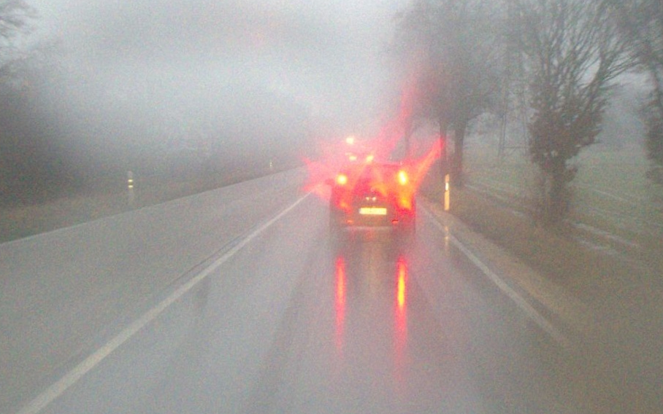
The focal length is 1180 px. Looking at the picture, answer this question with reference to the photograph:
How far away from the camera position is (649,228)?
2308cm

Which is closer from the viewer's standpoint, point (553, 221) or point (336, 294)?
point (336, 294)

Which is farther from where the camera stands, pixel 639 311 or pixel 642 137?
pixel 642 137

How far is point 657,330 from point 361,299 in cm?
1102

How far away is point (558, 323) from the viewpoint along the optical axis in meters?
11.0

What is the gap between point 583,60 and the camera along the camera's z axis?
114 ft

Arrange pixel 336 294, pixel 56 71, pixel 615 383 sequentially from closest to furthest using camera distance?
pixel 615 383 < pixel 336 294 < pixel 56 71

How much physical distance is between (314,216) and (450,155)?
42.7ft

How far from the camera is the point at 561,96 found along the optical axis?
111ft

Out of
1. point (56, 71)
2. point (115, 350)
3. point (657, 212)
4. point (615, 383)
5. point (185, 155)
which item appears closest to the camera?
point (615, 383)

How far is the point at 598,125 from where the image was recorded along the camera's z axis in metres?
34.4

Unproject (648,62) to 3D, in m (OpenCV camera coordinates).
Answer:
(6.28, -2.73, 22.99)

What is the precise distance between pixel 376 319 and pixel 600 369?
12765 mm

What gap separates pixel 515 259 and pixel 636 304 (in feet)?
18.4

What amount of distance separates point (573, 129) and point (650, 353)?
25355 millimetres

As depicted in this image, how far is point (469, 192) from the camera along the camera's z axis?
3396cm

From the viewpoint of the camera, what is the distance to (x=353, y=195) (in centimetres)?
2141

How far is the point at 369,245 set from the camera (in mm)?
21438

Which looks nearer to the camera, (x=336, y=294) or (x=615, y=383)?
(x=615, y=383)

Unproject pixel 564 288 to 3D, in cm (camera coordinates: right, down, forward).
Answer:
(279, 94, 1409)

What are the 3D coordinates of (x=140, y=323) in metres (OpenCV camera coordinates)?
(-1.75, 1.02, 10.92)

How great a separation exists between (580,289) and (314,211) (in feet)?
26.3

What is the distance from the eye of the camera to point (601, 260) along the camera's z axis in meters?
19.5
